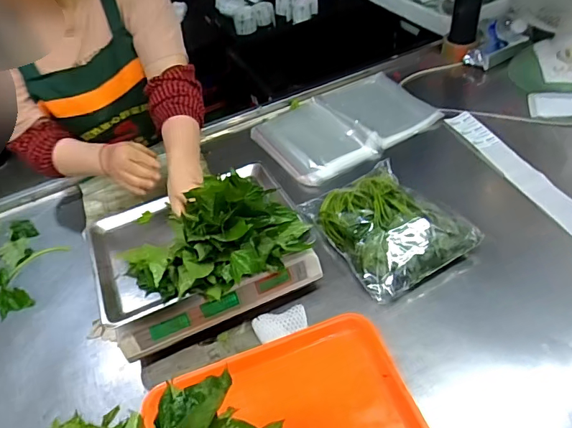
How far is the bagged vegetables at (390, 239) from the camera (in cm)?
82.6
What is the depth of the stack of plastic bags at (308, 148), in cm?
105.6
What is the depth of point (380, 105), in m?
0.981
